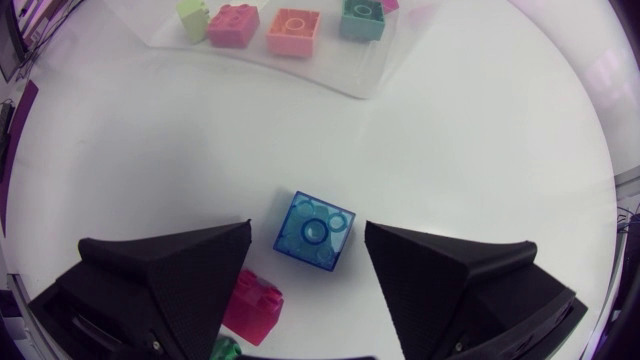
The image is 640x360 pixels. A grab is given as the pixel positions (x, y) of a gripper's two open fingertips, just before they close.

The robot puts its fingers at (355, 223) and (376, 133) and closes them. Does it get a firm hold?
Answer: No

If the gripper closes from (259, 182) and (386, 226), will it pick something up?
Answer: Yes

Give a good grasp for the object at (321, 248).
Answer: [[267, 212], [359, 248]]

